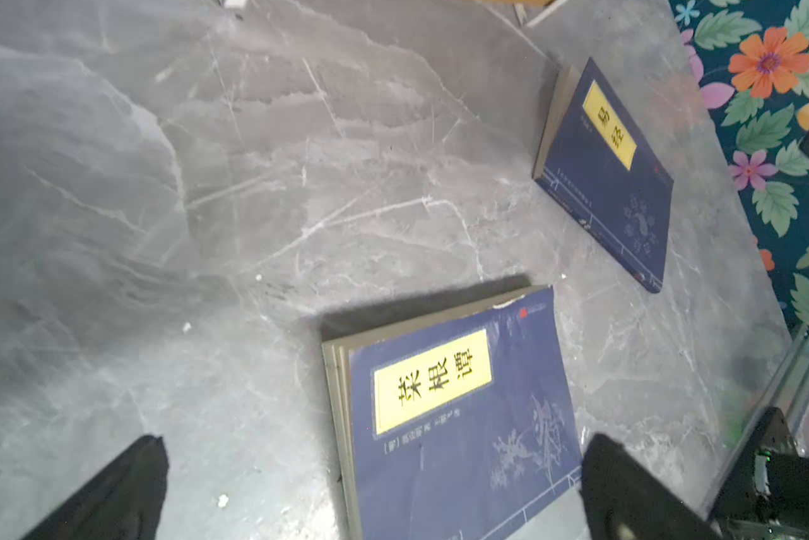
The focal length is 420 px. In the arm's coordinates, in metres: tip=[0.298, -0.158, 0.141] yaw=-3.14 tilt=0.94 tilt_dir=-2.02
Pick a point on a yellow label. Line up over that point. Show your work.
Yellow label: at (433, 381)
Where the gripper would land: (230, 420)
Offset right in the picture ≈ 0.108 m
Offset up in the picture ≈ 0.016 m
Picture right, in the arm's axes = (cos(yaw), sin(yaw)) = (cos(-3.14), sin(-3.14)) = (-1.000, -0.002)
Picture up, in the arm's axes = (-sin(yaw), cos(yaw)) = (0.002, -1.000)
Move = offset right × picture right + offset up × picture up = 0.108 × (-1.000, -0.002) + 0.016 × (0.002, -1.000) = (-0.108, -0.016) m
Target = tip + move = (0.298, -0.158) + (-0.108, -0.016) = (0.190, -0.174) m
Distance to move = √((-0.108)² + (-0.016)²) = 0.109 m
Lined up to begin with (within 0.02 m)? 0.109 ≥ 0.02, so no
